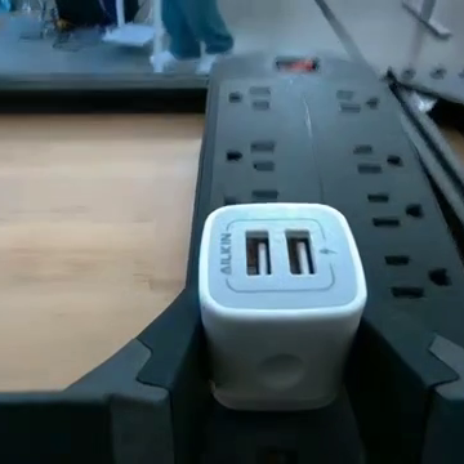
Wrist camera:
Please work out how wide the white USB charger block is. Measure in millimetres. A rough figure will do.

30 mm

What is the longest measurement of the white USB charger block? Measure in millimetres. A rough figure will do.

48 mm

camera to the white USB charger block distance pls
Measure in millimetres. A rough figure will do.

80 mm

